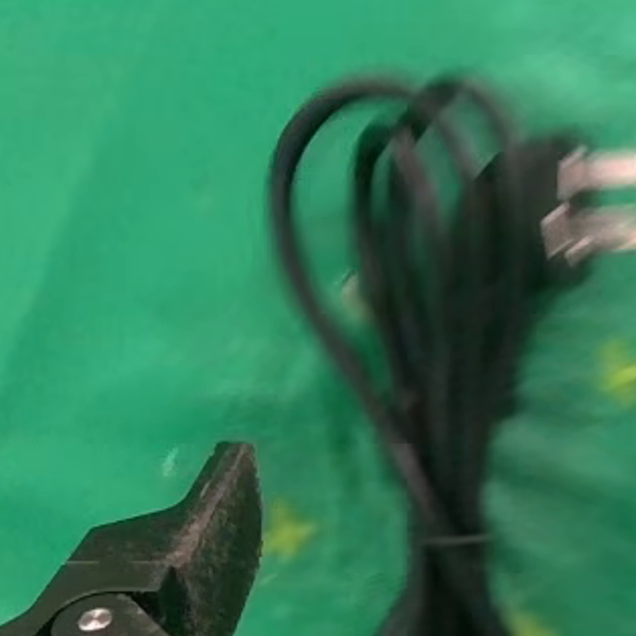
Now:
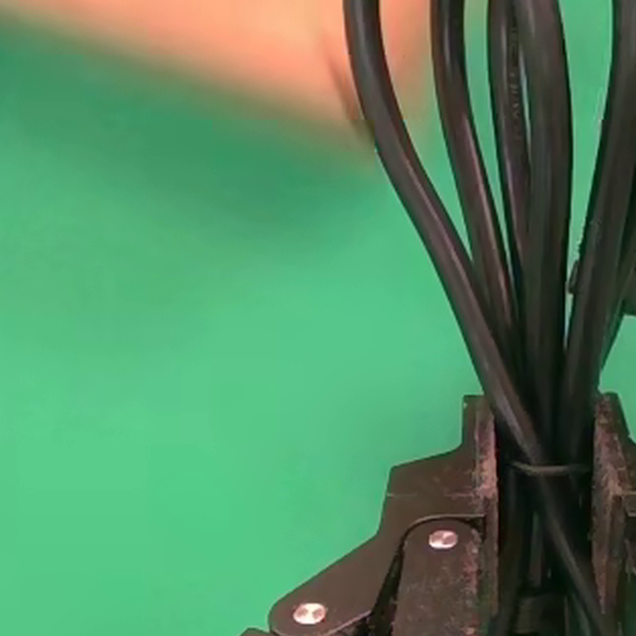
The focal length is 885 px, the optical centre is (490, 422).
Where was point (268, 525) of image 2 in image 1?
out of view
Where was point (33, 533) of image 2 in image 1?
out of view
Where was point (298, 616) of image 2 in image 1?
on the gripper
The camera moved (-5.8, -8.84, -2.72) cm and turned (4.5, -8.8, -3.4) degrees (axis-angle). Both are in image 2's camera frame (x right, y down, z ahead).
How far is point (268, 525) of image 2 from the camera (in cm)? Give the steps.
Match in image 1: out of view, so can't triangulate
Depth ≈ 28.5 cm
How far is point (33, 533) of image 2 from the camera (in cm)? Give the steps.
Match in image 1: out of view, so can't triangulate
Depth ≈ 30.5 cm
